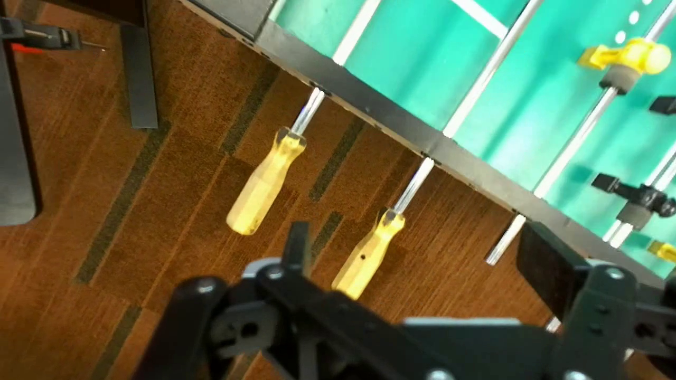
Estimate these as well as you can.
Q1. What's the camera depth reading for point (284, 96), in inches?
A1. 47.7 in

Q2. Am I right that point (201, 134) is closer to the camera than point (462, 172), or not?
A2. No

Q3. Give me the range from the camera to point (79, 186). (Unit: inches)
A3. 46.7 in

Q4. need distance point (523, 113) to point (606, 121)
(Unit: inches)
A4. 4.8 in

